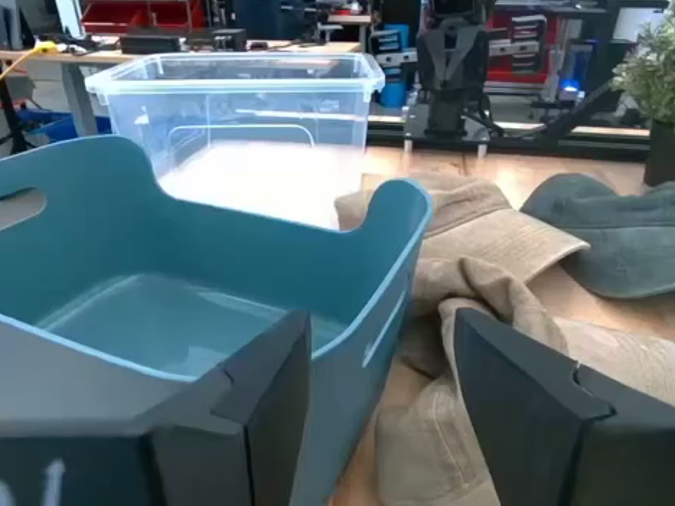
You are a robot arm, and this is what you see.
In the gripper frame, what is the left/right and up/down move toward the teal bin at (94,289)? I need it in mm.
204 left; 96 down
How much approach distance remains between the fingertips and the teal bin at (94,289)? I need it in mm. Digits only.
232
